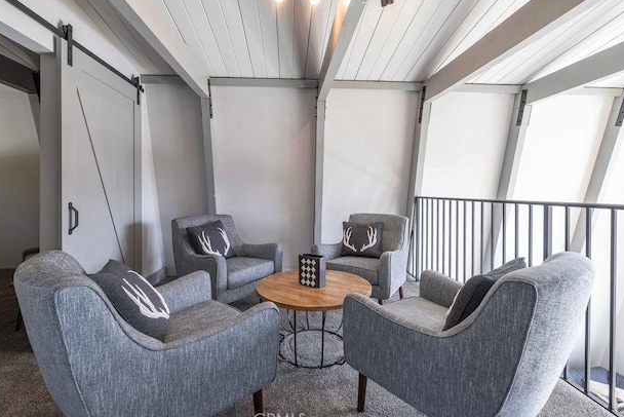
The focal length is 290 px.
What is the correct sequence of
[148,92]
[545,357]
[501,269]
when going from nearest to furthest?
1. [545,357]
2. [501,269]
3. [148,92]

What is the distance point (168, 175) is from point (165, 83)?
105 centimetres

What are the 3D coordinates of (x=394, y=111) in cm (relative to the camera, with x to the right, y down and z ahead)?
(101, -119, 357)

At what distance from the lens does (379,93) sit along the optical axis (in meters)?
3.50

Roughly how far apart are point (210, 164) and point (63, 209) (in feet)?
5.08

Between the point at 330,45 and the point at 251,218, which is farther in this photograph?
the point at 251,218

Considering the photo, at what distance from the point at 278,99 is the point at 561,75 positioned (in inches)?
116

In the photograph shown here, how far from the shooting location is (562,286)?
0.93 m

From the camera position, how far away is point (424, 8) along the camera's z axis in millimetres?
2150

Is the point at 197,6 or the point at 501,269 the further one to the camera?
the point at 197,6

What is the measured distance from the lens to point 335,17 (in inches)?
87.9

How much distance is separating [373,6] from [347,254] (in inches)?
88.3

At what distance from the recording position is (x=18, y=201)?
3.72 metres

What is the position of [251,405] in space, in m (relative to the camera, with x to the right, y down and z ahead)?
(-0.32, 1.05, 1.58)

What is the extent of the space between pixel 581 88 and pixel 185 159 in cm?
467

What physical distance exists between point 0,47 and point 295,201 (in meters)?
2.84

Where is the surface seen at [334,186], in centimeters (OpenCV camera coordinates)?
(28, -28, 374)

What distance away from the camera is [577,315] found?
1050 millimetres

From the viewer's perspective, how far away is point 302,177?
3.72m

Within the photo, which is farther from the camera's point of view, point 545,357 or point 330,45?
point 330,45

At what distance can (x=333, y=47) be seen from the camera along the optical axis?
232 centimetres

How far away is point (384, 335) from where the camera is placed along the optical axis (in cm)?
131

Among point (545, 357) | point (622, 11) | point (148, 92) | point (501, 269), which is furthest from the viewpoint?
point (148, 92)
